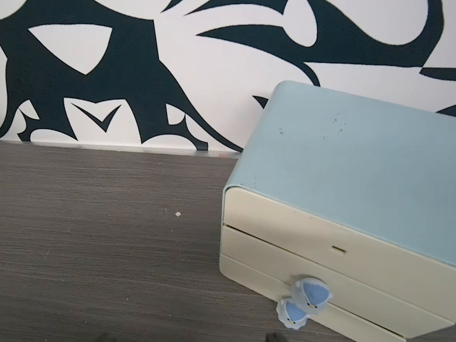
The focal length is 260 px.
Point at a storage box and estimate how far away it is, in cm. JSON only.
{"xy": [365, 202], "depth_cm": 17.4}
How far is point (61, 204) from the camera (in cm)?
38.4
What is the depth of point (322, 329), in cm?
27.9
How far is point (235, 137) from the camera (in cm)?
42.6
